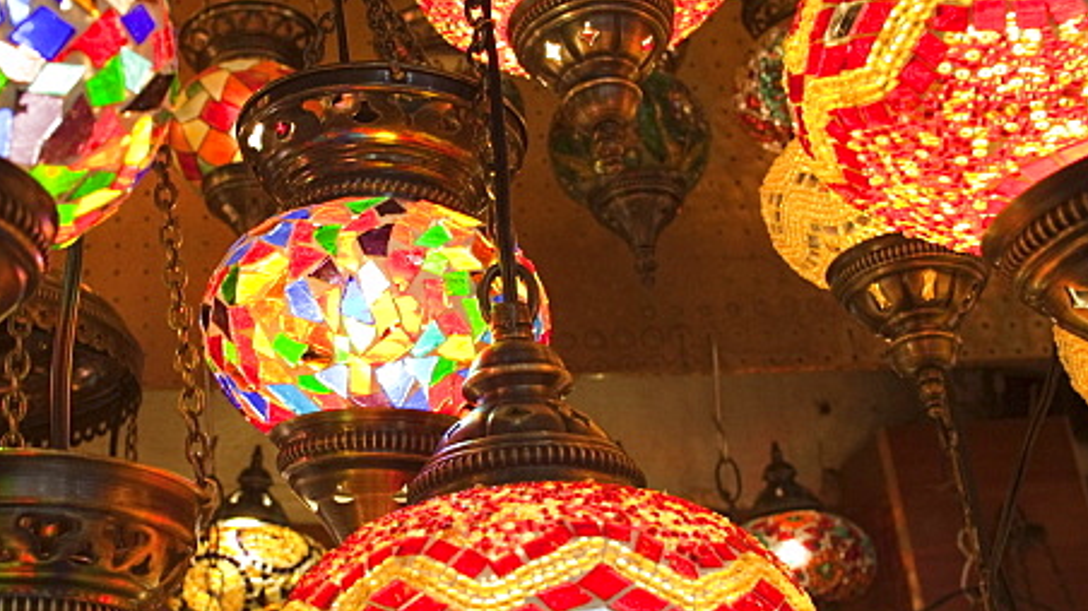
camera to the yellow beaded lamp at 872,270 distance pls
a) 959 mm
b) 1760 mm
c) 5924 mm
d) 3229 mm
a)
